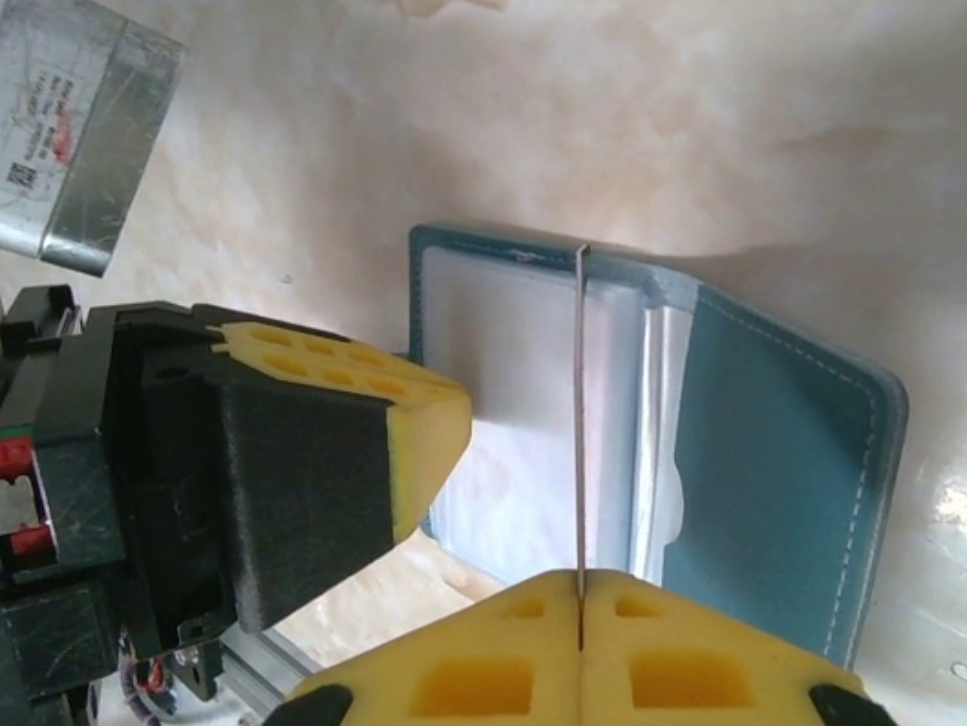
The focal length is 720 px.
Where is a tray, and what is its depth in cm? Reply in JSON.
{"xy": [86, 128], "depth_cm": 11.4}
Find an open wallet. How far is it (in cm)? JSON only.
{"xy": [763, 458], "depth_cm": 15.8}
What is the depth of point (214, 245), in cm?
28.4
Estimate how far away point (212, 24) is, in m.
0.250
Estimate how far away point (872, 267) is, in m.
0.141
